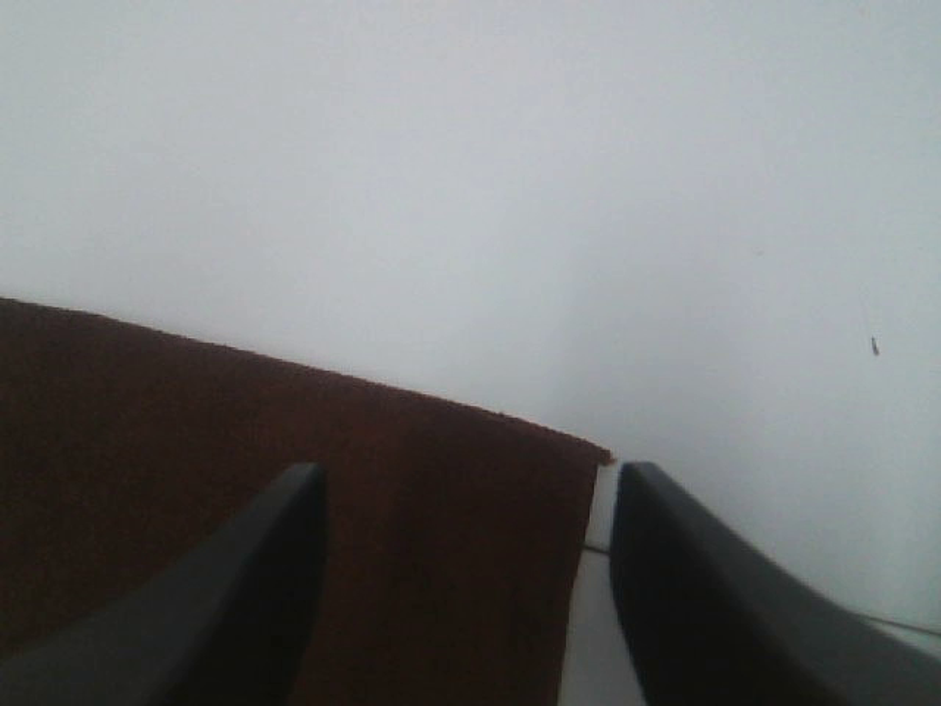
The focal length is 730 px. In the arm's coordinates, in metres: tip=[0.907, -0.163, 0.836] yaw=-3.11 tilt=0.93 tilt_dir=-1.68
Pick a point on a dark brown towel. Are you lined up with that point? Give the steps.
Dark brown towel: pixel (141, 434)
Spot straight below the gripper: (403, 615)
Error right in the image ≈ -0.073 m
Error up in the image ≈ 0.044 m
Image right, in the arm's axes = (cos(yaw), sin(yaw)) = (cos(-3.11), sin(-3.11)) = (-1.000, -0.032)
Image up, in the arm's axes = (-sin(yaw), cos(yaw)) = (0.032, -1.000)
Move = error right × image right + error up × image up = -0.073 × (-1.000, -0.032) + 0.044 × (0.032, -1.000) = (0.074, -0.042) m
Goal = tip + move = (0.907, -0.163) + (0.074, -0.042) = (0.981, -0.205) m
Distance to move = √(0.074² + (-0.042)²) = 0.085 m
Lined up (within 0.02 m)? 0.085 ≥ 0.02, so no
